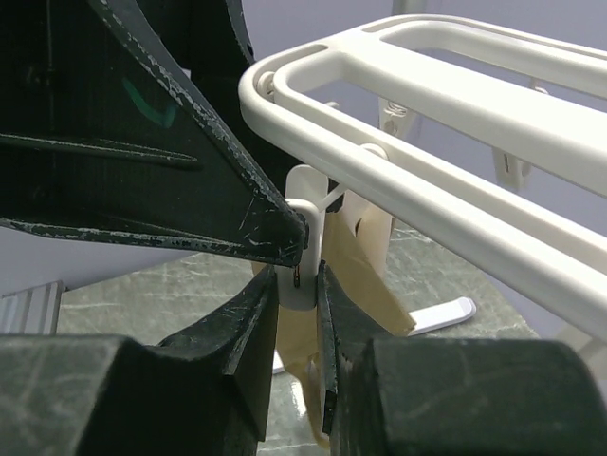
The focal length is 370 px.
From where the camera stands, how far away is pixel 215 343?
0.235ft

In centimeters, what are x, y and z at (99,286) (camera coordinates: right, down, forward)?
(-37.7, 10.7, 65.8)

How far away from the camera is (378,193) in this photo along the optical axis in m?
0.098

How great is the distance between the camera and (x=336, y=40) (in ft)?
0.521

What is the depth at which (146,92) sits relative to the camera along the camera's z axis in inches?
3.75

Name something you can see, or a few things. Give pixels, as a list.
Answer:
- hanger [427,105]
- white clip [299,271]

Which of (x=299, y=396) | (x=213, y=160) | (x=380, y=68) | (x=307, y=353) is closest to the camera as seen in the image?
(x=213, y=160)

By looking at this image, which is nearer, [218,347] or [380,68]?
[218,347]

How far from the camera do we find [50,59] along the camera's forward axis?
9.6 centimetres

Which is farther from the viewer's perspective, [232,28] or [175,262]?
[175,262]

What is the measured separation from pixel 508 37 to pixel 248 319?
0.522 ft

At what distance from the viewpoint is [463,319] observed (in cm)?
57.4

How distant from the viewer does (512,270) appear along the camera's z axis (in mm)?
81

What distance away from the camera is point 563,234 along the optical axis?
0.078 metres

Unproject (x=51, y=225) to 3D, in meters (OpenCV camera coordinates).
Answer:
(-0.070, 0.000, 0.099)

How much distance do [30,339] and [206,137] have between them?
0.070 m

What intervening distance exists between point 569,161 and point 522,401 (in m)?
0.103

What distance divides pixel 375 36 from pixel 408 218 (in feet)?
0.350
